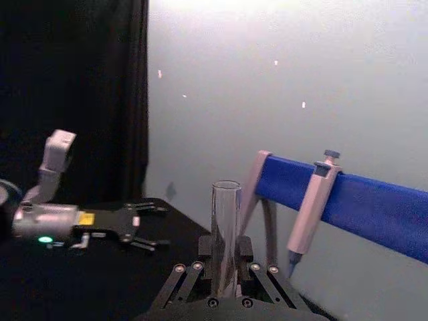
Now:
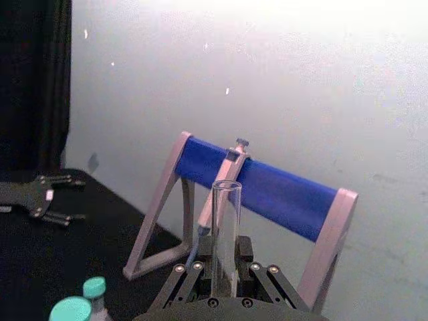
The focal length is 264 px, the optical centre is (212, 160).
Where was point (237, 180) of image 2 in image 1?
[329, 197]
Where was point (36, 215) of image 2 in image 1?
[125, 240]
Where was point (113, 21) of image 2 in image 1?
[183, 57]
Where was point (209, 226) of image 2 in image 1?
[300, 251]
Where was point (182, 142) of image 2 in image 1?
[261, 161]
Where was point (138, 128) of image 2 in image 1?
[211, 153]
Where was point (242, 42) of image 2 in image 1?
[315, 51]
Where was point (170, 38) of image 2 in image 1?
[238, 62]
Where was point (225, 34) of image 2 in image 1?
[295, 47]
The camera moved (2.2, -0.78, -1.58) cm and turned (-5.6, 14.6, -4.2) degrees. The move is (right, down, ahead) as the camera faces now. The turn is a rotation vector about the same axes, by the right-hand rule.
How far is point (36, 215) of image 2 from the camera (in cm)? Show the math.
Match in image 1: (125, 240)
Lens distortion: small
Corrected for the turn = (125, 240) rotated by (5.6, -14.6, 4.2) degrees = (39, 211)
Disparity in y = 211 - 215 = -4 px, too small to triangulate
Depth by eye ≈ 38.9 cm
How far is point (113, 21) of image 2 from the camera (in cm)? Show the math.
Match in image 1: (183, 57)
Lens distortion: small
Corrected for the turn = (183, 57) rotated by (5.6, -14.6, 4.2) degrees = (118, 14)
Disparity in y = 14 - 21 = -7 px, too small to triangulate
Depth by eye ≈ 76.8 cm
